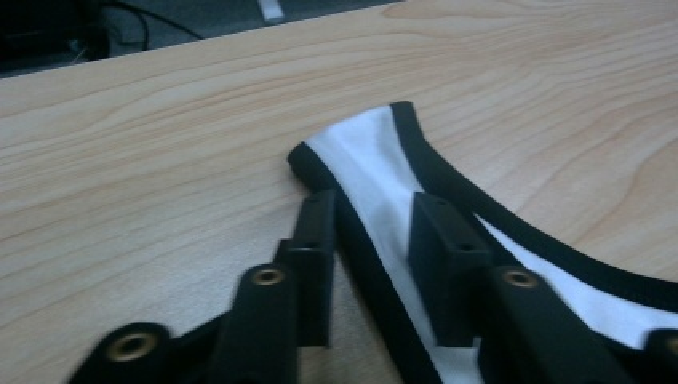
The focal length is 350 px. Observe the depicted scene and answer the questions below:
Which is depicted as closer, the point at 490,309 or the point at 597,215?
the point at 490,309

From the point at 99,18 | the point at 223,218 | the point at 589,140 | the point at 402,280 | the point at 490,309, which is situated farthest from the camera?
the point at 99,18

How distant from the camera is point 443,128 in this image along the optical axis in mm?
140

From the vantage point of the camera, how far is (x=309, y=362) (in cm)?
9.5

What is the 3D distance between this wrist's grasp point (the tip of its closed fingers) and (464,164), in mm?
46

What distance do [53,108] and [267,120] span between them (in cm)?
8.3

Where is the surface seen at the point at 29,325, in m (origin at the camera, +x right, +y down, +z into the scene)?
(-0.086, 0.037, 0.095)

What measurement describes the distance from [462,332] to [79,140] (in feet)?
0.466

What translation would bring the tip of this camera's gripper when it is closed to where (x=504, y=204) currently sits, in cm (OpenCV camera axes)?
(5.0, -0.3, 1.1)

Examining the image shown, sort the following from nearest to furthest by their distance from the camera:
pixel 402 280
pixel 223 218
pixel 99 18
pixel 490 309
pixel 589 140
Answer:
pixel 490 309, pixel 402 280, pixel 223 218, pixel 589 140, pixel 99 18

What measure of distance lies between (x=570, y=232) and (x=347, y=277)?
83 millimetres

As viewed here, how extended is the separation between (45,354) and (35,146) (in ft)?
0.246

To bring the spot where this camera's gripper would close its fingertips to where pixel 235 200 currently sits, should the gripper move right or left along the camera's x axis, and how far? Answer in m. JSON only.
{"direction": "left", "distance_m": 0.045}

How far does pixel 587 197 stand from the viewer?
0.128 metres

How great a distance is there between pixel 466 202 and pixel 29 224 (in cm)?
13.7

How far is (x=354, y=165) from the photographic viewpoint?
0.344ft

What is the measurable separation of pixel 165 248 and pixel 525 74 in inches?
6.56

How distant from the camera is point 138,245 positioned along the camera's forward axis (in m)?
0.109

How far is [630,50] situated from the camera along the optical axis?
174 mm

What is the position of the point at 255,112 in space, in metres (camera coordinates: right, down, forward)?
(-0.034, -0.032, 0.138)

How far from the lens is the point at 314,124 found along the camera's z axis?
0.138m

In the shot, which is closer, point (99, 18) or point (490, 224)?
point (490, 224)

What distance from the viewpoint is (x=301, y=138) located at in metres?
0.134

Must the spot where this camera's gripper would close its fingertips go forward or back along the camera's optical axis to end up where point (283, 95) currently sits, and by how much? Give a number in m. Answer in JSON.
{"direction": "forward", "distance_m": 0.031}

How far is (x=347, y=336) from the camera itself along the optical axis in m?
0.099

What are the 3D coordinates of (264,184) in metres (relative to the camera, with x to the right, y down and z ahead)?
(-0.026, -0.003, 0.122)
